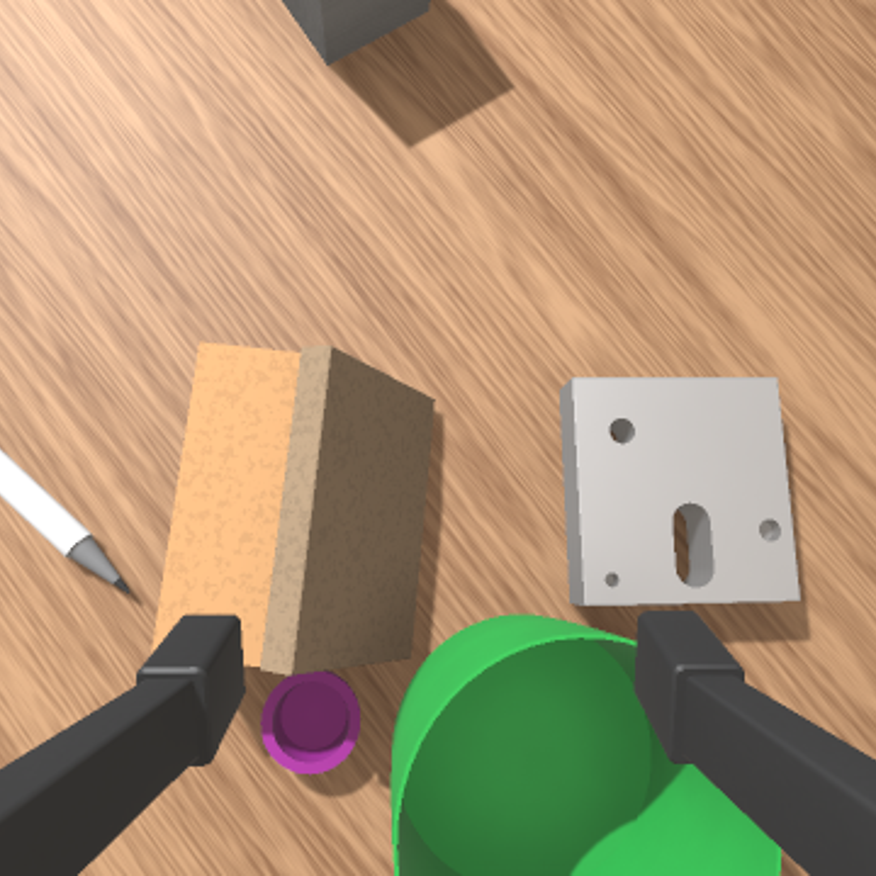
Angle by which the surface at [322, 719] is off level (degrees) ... 0
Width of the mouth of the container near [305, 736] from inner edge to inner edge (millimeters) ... 32
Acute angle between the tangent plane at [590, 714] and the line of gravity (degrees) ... 90
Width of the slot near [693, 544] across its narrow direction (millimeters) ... 17
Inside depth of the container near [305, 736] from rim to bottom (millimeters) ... 13
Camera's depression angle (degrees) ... 79
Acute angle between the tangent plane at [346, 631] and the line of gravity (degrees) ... 33
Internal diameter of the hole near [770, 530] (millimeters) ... 10
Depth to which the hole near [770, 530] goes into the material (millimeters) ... 7
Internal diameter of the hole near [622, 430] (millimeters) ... 11
